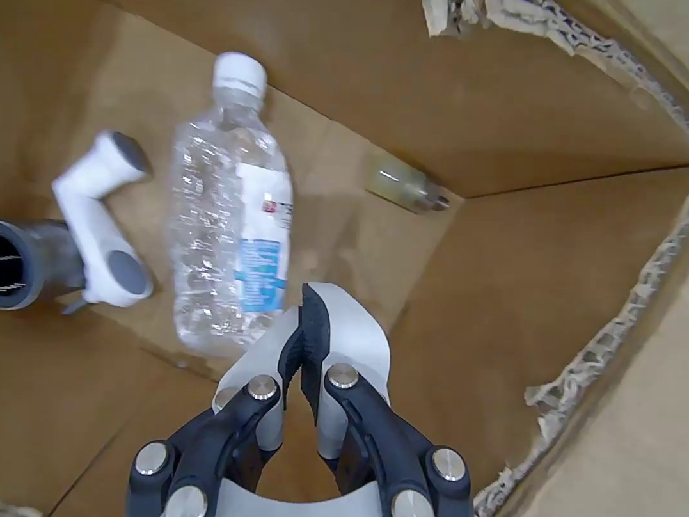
the small vial @ (406, 185) aperture needed: 2.7 cm
depth of the small vial @ (406, 185): 20.3 cm
the small vial @ (406, 185) length estimate: 6.6 cm
